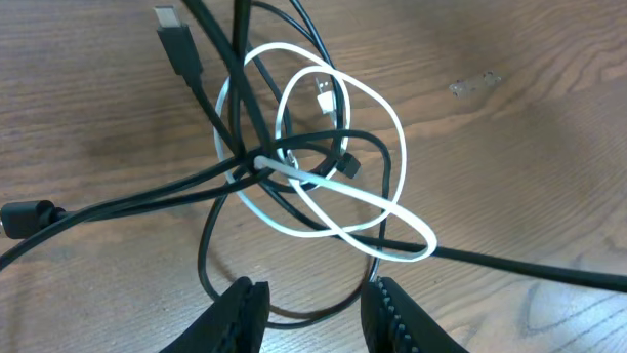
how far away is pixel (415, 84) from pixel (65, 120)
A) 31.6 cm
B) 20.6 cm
A

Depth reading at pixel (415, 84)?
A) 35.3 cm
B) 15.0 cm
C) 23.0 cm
A

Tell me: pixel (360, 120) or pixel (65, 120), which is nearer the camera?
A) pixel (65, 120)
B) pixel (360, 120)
A

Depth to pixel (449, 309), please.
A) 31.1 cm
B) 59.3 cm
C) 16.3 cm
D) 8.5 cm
A

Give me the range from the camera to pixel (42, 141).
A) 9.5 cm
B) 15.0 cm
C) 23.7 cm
C

